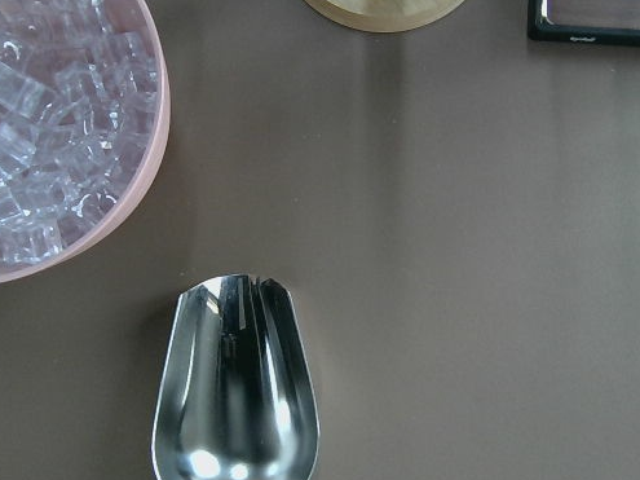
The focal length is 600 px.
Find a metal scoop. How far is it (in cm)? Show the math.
Pixel: (235, 418)
Edges: (158, 402), (318, 430)
Apparent size = sqrt((318 - 158)^2 + (430 - 402)^2) = 162 px
True size: about 9.5 cm
Distance from the camera = focal length * true size / apparent size = 600 * 9.5 / 162 = 35.2 cm
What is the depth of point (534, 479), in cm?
37.8
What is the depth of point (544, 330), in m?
0.39
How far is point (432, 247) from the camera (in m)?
0.39
